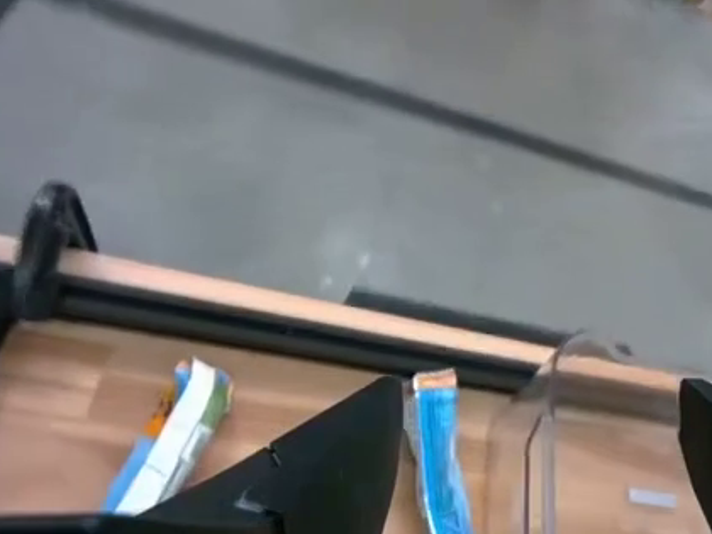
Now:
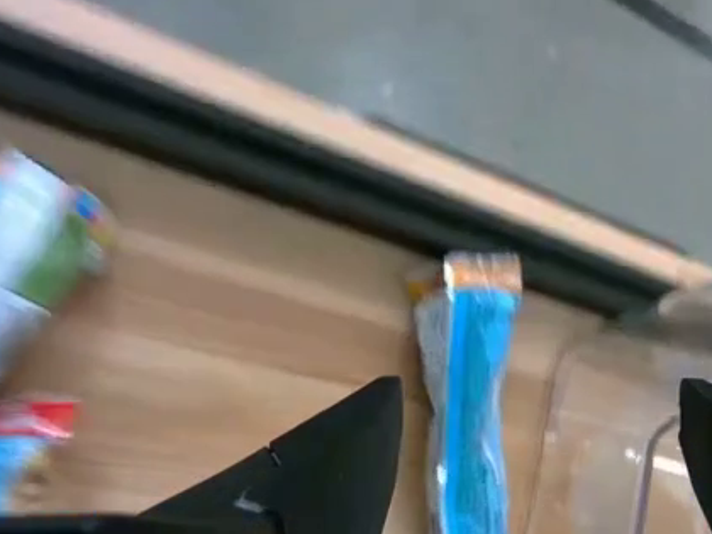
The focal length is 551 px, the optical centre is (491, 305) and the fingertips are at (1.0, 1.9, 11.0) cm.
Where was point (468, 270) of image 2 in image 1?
[426, 379]
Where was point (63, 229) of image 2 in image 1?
[215, 392]
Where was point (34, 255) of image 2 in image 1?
[208, 406]
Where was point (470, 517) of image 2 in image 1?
[446, 519]
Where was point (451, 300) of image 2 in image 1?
[417, 397]
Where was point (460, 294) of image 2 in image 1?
[422, 392]
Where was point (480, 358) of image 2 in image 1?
[438, 426]
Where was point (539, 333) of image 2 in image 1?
[478, 412]
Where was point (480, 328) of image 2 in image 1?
[436, 409]
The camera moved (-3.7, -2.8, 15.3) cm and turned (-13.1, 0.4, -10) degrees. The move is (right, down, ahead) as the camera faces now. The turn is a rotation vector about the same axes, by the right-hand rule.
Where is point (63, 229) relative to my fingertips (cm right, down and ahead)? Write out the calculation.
In image 1: (215, 392)
Lens distortion: small
With the camera's turn undone = (215, 392) rotated by (13.1, -0.4, 10) degrees = (210, 216)
Shift in x = 210 - 63 = 147 px
Pixels from centre = 210 - 491 = -281 px
Depth = (focal length · move right - pixels from centre · move ahead) / shift = (551 · (-3.7) - (-281) · 15.3) / 147 = (-2038.7 - (-4299.3)) / 147 = 2260.6 / 147 = 15.4 cm
Right of the camera = (x - centre x) · depth / focal length = (63 - 491) · 15.4 / 551 = -12.0 cm
Down from the camera = (y - centre y) · depth / focal length = (229 - 305) · 15.4 / 551 = -2.1 cm
Offset = (right, down, depth) - fingertips = (-12.0, -2.1, 15.4) - (1.0, 1.9, 11.0) = (-13.0, -4.0, 4.4) cm
Is that point where the fingertips would close? no
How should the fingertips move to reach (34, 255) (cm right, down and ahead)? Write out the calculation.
In image 1: (208, 406)
Lens distortion: small
With the camera's turn undone = (208, 406) rotated by (13.1, -0.4, 10) degrees = (202, 229)
Shift in x = 202 - 34 = 168 px
Pixels from centre = 202 - 491 = -289 px
Depth = (focal length · move right - pixels from centre · move ahead) / shift = (551 · (-3.7) - (-289) · 15.3) / 168 = (-2038.7 - (-4421.7)) / 168 = 2383 / 168 = 14.2 cm
Right of the camera = (x - centre x) · depth / focal length = (34 - 491) · 14.2 / 551 = -11.8 cm
Down from the camera = (y - centre y) · depth / focal length = (255 - 305) · 14.2 / 551 = -1.3 cm
Offset = (right, down, depth) - fingertips = (-11.8, -1.3, 14.2) - (1.0, 1.9, 11.0) = (-12.8, -3.2, 3.2) cm
Is that point where the fingertips would close? no
